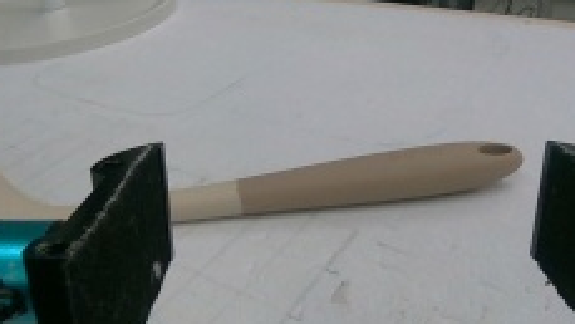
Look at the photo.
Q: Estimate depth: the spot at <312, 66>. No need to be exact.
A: The camera is 35 centimetres from the spot at <312, 66>.
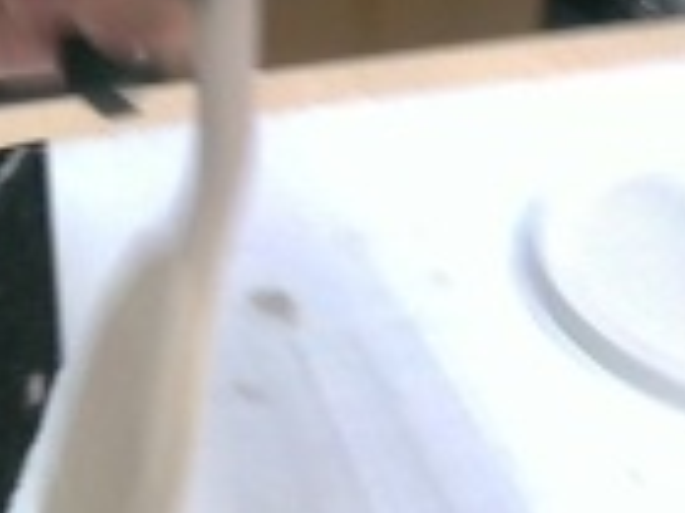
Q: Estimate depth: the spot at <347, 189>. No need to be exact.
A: The camera is 53 centimetres from the spot at <347, 189>.
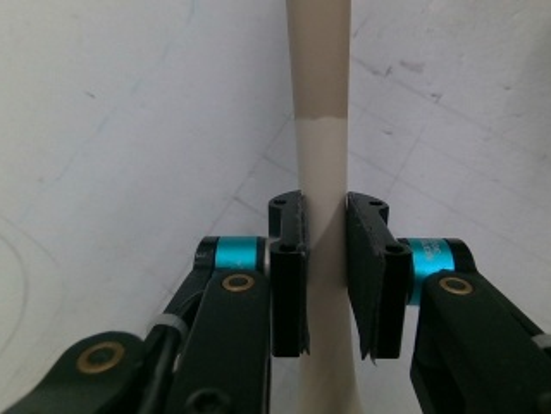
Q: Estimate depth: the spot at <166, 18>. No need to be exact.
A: The camera is 16 centimetres from the spot at <166, 18>.
